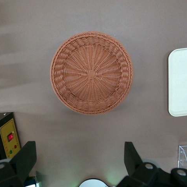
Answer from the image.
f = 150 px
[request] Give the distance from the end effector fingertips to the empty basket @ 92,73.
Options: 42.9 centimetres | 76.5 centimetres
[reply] 42.9 centimetres
